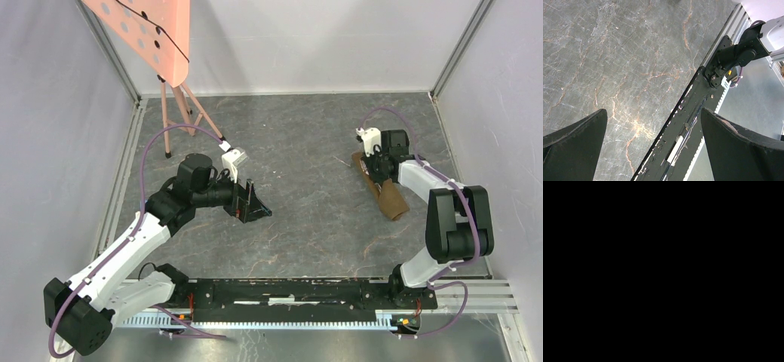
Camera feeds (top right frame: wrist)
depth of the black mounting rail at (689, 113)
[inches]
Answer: About 17.1 inches.
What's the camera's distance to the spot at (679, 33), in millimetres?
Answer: Roughly 453 millimetres.
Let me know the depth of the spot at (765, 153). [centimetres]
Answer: It's roughly 6.4 centimetres from the lens.
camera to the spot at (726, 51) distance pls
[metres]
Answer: Looks like 0.491 metres.
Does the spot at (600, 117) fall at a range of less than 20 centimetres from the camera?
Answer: yes
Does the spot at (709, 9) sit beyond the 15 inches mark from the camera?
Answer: yes
